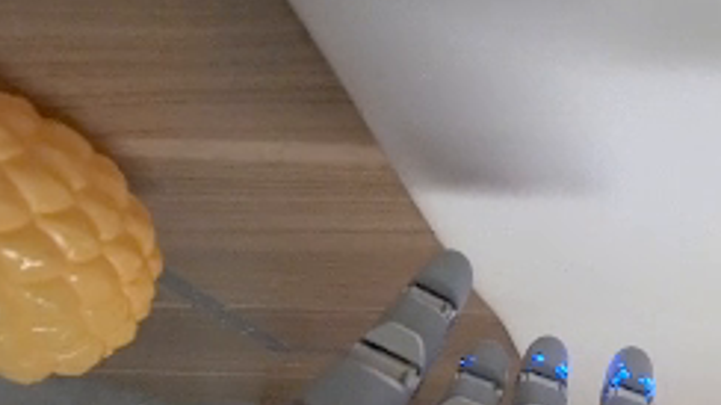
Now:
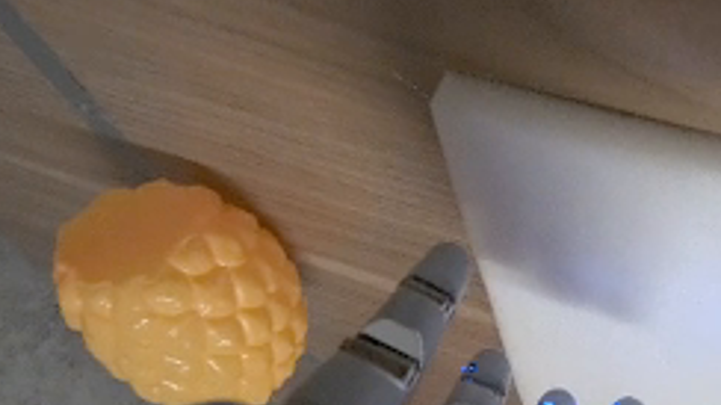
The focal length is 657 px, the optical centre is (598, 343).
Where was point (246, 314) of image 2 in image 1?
[51, 221]
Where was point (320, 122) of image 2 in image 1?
out of view
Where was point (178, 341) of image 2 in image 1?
out of view
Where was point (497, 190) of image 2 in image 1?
out of view
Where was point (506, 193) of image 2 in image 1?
out of view
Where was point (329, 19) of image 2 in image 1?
out of view
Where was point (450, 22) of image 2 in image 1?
out of view
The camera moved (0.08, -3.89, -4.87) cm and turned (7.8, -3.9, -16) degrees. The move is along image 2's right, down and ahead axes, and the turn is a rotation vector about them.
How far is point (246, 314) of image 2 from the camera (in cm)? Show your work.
Match in image 1: (51, 221)
Lens distortion: small, but non-square pixels can throw off triangulation
Depth ≈ 26.9 cm
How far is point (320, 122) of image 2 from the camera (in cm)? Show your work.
Match in image 1: out of view, so can't triangulate
Depth ≈ 21.9 cm
